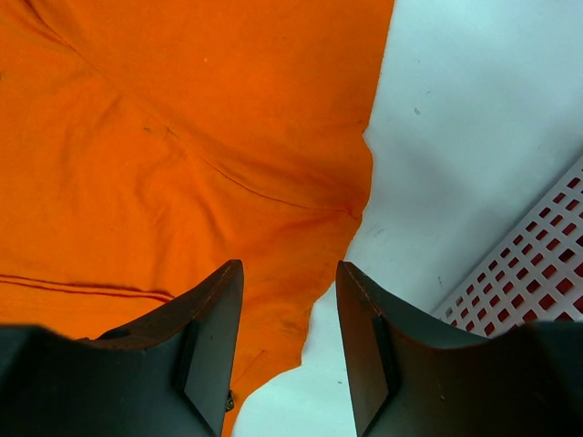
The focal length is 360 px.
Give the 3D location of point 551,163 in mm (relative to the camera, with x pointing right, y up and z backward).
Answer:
(159, 32, -214)

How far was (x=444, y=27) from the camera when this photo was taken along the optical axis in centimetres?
17.9

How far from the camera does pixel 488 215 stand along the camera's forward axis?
229 millimetres

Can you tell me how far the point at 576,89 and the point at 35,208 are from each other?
31.6 centimetres

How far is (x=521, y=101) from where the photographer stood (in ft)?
0.649

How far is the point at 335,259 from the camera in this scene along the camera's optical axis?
0.229 meters

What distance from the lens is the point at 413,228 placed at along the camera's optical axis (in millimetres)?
231

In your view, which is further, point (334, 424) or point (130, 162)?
point (334, 424)

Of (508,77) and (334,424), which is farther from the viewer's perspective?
(334,424)

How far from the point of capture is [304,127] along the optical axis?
0.641 ft

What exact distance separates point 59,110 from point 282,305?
0.172 m

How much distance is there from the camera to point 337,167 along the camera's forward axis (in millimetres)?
205

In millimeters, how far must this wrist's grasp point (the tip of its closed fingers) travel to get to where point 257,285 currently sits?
94

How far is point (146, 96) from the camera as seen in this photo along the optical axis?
18.4 centimetres

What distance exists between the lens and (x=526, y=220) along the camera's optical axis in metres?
0.216

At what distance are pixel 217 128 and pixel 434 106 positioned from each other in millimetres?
120

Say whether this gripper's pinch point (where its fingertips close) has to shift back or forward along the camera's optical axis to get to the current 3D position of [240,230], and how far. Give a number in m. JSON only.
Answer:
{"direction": "forward", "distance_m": 0.074}

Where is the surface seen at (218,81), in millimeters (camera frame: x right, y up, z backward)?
(-36, 69, -183)

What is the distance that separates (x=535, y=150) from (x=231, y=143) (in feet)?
0.585

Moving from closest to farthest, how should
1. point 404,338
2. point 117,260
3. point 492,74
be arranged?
point 404,338 < point 492,74 < point 117,260

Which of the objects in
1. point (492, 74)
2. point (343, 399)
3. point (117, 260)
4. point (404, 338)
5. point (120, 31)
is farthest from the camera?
point (343, 399)

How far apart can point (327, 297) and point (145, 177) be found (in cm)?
14.4

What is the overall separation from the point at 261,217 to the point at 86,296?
132 millimetres

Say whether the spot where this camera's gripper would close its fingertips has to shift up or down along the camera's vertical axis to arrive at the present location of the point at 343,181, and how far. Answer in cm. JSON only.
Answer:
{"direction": "up", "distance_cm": 4.1}

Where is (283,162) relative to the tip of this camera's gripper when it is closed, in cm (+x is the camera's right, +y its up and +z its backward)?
(-0.3, 5.2, -5.5)

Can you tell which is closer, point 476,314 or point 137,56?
point 137,56

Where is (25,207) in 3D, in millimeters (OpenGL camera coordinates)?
(-155, 6, -209)
